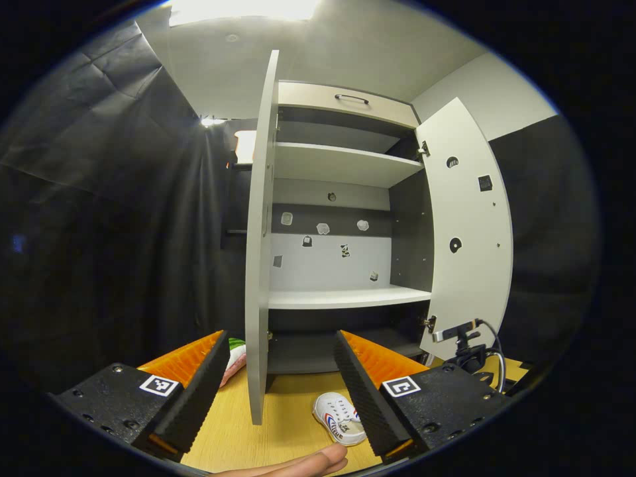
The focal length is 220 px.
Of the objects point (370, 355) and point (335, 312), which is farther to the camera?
point (335, 312)

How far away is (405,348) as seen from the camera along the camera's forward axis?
519mm

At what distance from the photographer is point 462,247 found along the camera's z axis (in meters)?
0.435

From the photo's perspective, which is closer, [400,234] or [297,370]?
[297,370]

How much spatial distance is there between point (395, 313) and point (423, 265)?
0.241m

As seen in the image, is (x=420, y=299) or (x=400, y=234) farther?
(x=400, y=234)

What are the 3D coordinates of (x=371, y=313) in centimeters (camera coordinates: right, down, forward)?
(20.8, 31.1, 73.3)

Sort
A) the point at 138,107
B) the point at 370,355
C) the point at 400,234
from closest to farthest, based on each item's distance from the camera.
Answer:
the point at 370,355 < the point at 138,107 < the point at 400,234

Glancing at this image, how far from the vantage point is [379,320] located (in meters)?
0.744

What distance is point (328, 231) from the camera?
73.6 centimetres

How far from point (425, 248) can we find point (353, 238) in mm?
263

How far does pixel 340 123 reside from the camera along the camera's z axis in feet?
2.014

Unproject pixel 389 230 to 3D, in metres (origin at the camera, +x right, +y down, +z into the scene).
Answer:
(0.274, -0.035, 0.778)

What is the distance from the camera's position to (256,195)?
20.0cm

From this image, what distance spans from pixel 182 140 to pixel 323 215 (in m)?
0.725

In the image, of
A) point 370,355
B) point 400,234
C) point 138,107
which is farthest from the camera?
point 400,234

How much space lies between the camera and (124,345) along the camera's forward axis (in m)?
0.333

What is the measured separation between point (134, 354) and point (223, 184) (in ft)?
2.856

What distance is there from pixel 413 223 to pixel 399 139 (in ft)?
1.203

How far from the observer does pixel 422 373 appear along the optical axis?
0.072 meters

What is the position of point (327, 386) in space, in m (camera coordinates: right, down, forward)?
(0.051, 0.475, 0.465)

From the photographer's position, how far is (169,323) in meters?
0.615

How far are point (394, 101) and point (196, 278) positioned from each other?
3.786 feet
